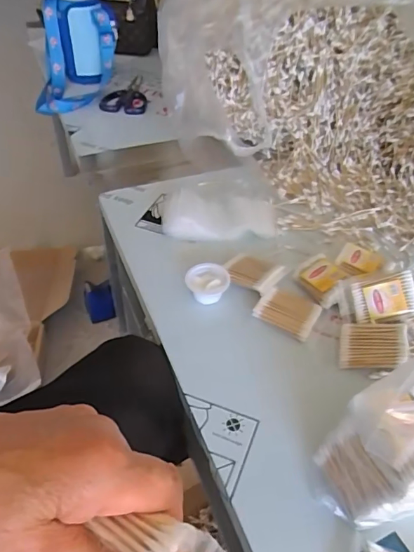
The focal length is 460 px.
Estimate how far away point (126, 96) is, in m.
0.95
